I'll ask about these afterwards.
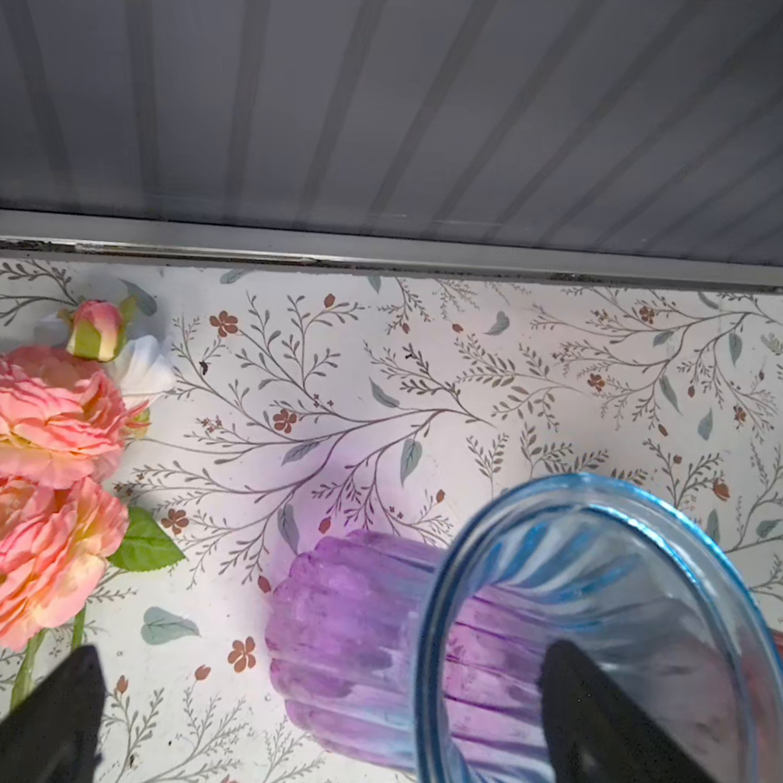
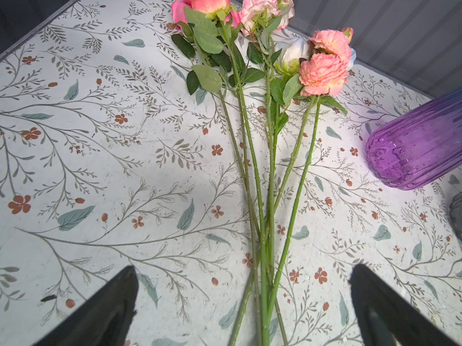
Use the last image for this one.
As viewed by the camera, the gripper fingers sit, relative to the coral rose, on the left.
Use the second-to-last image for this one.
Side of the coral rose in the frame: left.
